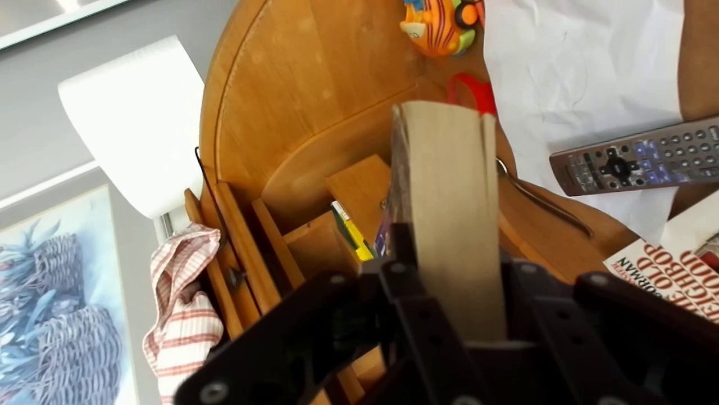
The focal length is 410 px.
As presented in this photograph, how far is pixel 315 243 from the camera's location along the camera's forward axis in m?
0.603

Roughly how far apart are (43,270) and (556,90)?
98.4cm

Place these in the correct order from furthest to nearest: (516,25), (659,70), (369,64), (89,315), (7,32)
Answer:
(7,32), (89,315), (369,64), (516,25), (659,70)

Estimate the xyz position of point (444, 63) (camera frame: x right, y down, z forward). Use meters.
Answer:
(0.114, -0.196, 0.576)

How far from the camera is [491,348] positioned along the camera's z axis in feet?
0.313

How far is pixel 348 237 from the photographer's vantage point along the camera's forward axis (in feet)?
1.695

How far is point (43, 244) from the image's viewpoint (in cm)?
87.7

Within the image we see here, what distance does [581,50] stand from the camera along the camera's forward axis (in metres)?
0.368

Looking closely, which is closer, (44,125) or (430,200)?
(430,200)

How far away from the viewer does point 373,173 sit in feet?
1.754

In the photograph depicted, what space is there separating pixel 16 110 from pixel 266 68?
36.26 inches

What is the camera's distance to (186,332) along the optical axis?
0.459 m

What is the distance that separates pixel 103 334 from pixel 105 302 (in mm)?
62

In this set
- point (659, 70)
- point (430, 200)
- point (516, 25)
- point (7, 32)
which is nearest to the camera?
point (430, 200)

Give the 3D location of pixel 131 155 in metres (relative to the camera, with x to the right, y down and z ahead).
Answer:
(-0.372, -0.078, 0.665)

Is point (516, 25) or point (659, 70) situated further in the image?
point (516, 25)

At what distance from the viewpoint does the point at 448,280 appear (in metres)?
0.136

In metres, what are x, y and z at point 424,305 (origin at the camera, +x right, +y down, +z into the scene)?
(0.015, 0.025, 0.100)

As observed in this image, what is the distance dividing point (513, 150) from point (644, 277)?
20.5cm

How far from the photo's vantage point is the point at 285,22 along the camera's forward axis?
0.508 m

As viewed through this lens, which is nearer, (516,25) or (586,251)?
(516,25)

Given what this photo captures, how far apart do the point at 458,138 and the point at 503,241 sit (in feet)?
1.808

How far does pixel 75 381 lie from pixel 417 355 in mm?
879
